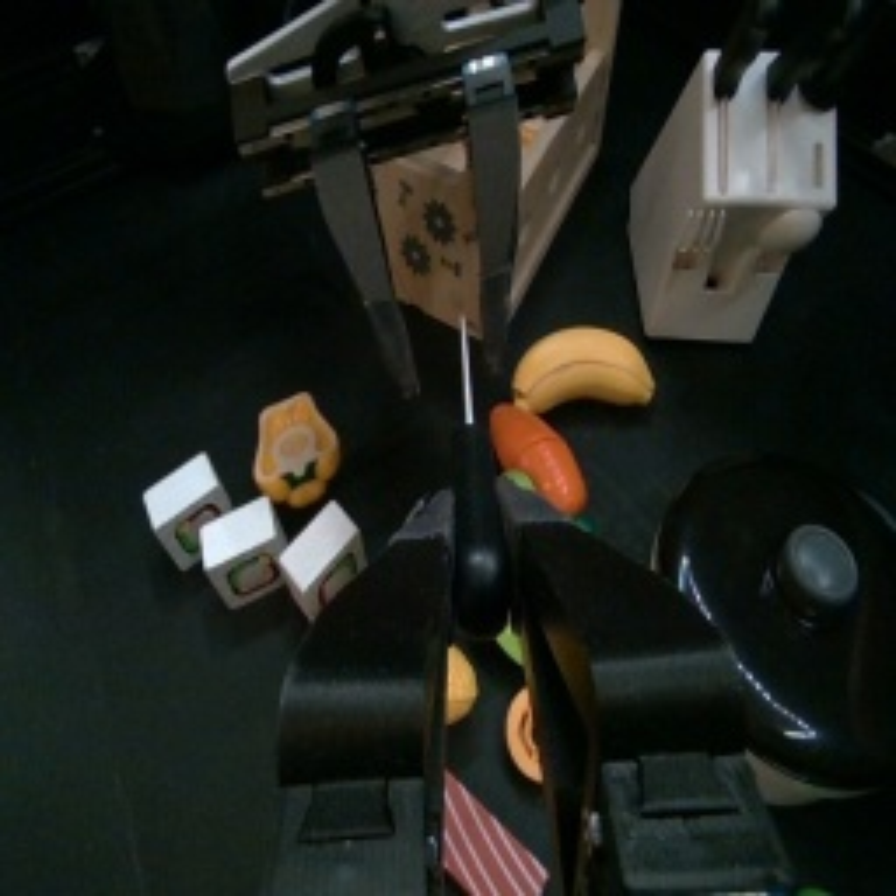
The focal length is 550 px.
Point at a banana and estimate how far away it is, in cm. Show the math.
Position in the image: (575, 362)
Edge pixels: (514, 372), (647, 363)
Size in the image = sqrt((647 - 514)**2 + (372 - 363)**2) = 133 px
Real size ~ 8.1 cm
Distance = focal length * real size / size in the image = 550 * 8.1 / 133 = 33.5 cm
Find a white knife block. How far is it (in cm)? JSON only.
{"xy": [722, 197], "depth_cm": 28.2}
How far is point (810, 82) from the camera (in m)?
0.270
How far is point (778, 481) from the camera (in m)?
0.244
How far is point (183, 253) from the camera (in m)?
0.452
